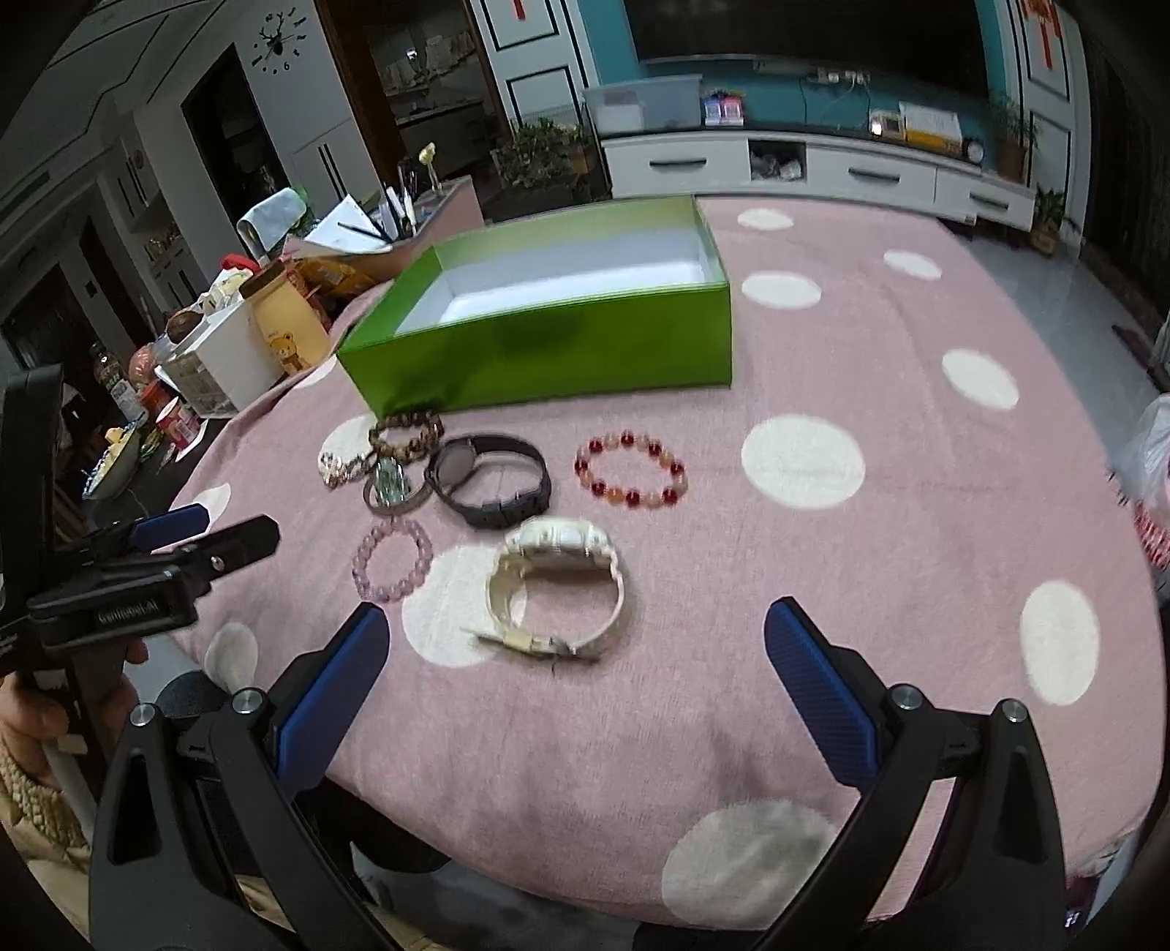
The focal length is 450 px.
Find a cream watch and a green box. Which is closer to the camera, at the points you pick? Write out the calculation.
Cream watch: pixel (546, 543), depth ≈ 18.7 cm
Green box: pixel (567, 288), depth ≈ 41.5 cm
Compare the depths: 18.7 < 41.5
Closer: cream watch
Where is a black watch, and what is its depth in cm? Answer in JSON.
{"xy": [453, 464], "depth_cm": 26.0}
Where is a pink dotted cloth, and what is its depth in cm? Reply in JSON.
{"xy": [899, 464], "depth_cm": 20.9}
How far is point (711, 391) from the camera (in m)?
0.279
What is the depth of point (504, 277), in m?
0.440
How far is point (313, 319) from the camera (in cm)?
44.4
